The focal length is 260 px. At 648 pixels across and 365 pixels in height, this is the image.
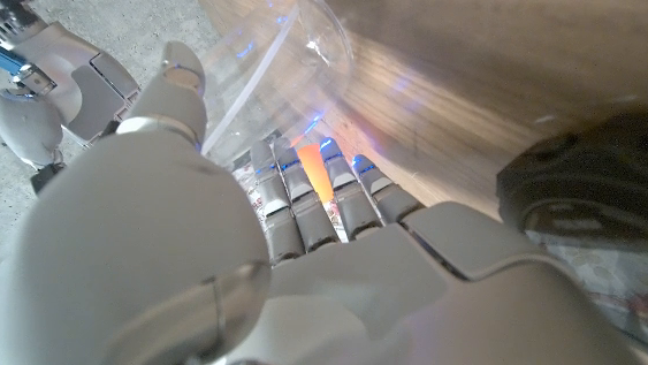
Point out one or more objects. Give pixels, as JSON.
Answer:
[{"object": "clear bottle", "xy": [290, 50]}]

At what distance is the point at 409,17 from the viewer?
9.5cm

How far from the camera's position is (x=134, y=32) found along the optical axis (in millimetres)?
650

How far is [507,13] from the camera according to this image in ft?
0.219

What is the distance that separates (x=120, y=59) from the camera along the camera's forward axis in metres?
0.665

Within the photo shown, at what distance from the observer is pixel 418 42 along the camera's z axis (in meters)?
0.098

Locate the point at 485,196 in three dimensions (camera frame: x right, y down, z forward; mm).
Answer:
(74, 6, 120)

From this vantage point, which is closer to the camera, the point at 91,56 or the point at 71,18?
the point at 91,56

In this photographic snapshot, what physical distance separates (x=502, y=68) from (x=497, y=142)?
27 millimetres

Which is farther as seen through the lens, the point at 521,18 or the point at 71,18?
the point at 71,18

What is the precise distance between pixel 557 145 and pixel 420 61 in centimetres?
5.3

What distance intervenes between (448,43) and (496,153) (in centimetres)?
4.2

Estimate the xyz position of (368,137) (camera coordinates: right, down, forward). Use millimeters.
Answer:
(34, -32, 199)

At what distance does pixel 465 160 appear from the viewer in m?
0.116

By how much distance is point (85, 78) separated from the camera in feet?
0.868

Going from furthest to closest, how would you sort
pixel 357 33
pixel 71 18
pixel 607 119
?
pixel 71 18, pixel 357 33, pixel 607 119

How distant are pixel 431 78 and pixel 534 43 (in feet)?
0.132

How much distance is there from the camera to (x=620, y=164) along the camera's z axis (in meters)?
0.059
